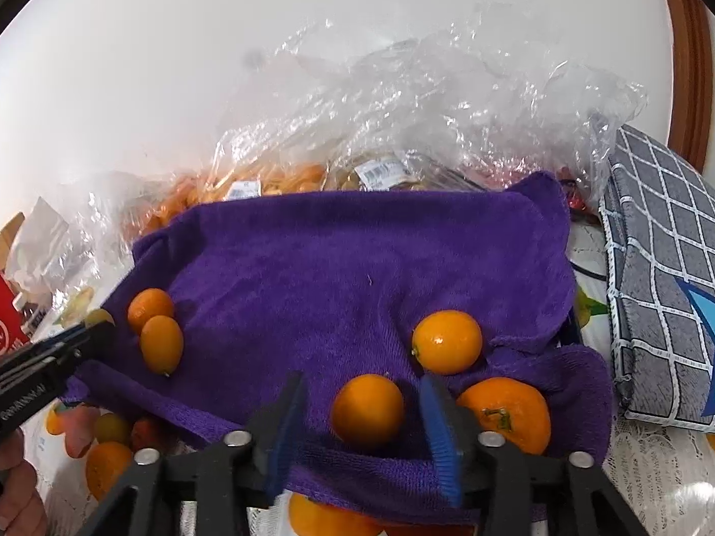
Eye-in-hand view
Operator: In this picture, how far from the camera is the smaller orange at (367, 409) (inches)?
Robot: 5
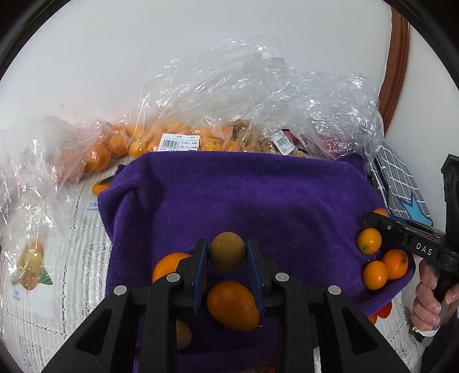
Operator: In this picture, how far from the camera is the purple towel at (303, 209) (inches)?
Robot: 8
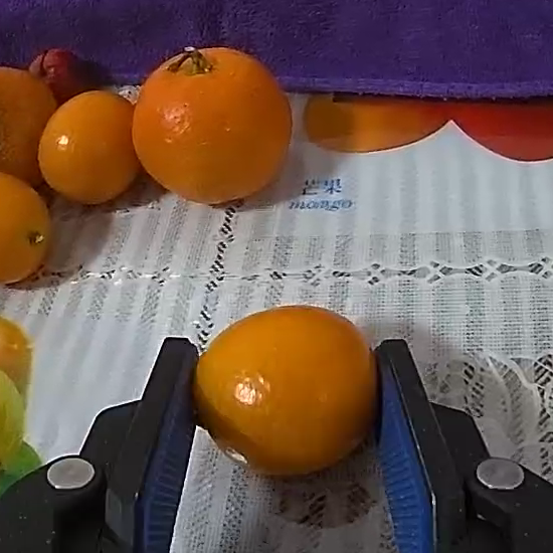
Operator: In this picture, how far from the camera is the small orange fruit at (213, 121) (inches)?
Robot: 6
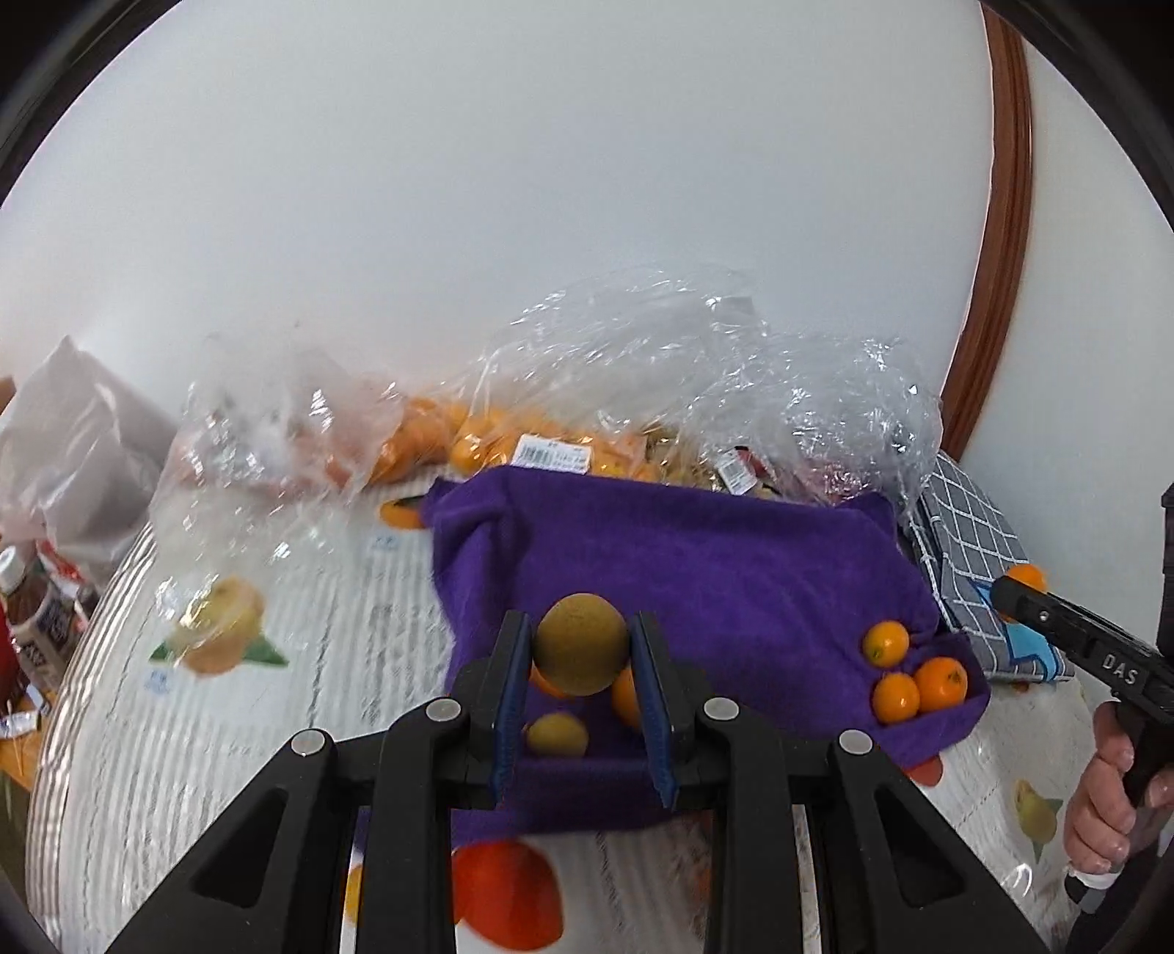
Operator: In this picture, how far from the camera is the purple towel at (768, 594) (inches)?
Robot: 11
